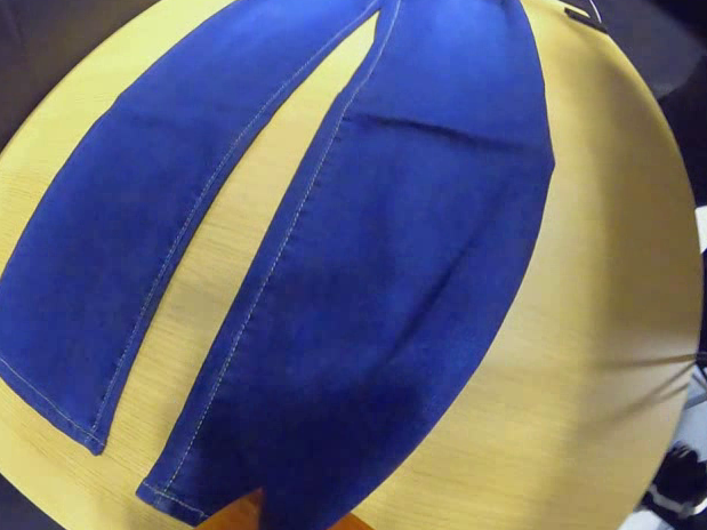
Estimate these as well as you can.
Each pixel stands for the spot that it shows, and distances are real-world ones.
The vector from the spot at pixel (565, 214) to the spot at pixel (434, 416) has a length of 157 millimetres.
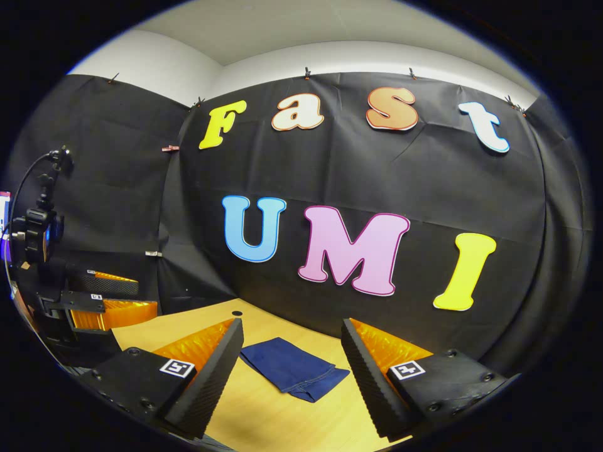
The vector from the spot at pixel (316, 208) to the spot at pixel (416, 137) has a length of 483 millimetres.
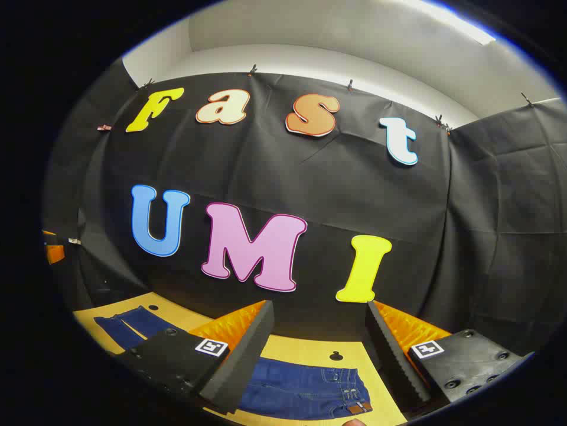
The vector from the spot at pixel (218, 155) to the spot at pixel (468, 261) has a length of 1148 millimetres.
